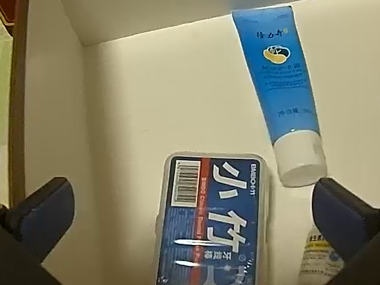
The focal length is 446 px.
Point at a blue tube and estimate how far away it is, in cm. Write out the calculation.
Position in the image: (278, 76)
Edges: (259, 101), (311, 88)
Size in the image = sqrt((311 - 259)^2 + (101 - 88)^2) = 54 px
Physical size: about 3.5 cm
Depth = focal length * physical size / size in the image = 446 * 3.5 / 54 = 28.9 cm
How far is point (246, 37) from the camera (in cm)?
31.6
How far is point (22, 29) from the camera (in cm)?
19.6
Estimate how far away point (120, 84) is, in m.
0.307
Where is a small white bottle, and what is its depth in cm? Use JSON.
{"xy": [317, 253], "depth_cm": 23.1}
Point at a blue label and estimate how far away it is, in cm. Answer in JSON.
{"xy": [210, 228], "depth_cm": 21.7}
